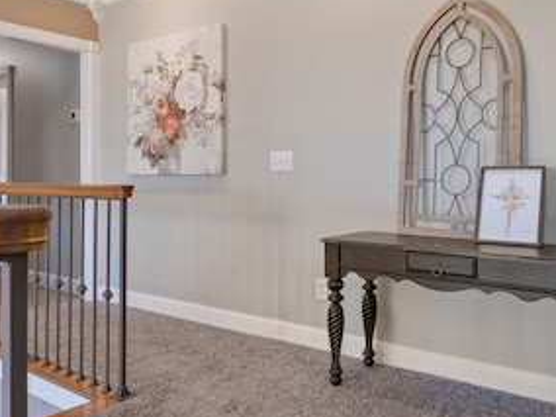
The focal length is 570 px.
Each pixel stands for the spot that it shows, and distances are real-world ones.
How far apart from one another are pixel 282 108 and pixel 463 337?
1.56 metres

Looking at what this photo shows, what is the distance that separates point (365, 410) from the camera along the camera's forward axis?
2383mm

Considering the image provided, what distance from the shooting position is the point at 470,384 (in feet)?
8.58

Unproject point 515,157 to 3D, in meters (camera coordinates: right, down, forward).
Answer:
(1.03, -0.22, 2.42)

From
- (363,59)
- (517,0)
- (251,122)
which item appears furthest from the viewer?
(251,122)

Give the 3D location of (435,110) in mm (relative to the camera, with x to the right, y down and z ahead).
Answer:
(755, -472, 2676)

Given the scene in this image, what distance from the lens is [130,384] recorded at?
8.84 ft

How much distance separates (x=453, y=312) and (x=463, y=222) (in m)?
0.43

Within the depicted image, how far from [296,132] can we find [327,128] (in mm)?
213

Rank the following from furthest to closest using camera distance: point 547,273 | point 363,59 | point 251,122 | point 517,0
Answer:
point 251,122 > point 363,59 > point 517,0 > point 547,273

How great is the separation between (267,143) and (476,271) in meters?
1.56

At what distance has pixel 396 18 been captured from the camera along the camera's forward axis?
2.78 meters

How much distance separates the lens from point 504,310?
2.52m

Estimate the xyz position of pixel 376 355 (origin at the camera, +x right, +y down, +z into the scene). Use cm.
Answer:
(51, 74, 293)

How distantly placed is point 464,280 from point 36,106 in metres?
4.71

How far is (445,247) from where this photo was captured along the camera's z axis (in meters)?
2.32

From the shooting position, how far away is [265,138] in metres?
3.36

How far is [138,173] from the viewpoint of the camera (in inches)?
160

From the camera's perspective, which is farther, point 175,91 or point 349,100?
point 175,91

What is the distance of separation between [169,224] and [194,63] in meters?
1.09

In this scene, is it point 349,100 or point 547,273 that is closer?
point 547,273

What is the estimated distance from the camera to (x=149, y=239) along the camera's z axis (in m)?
4.04

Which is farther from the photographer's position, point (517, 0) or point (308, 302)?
point (308, 302)
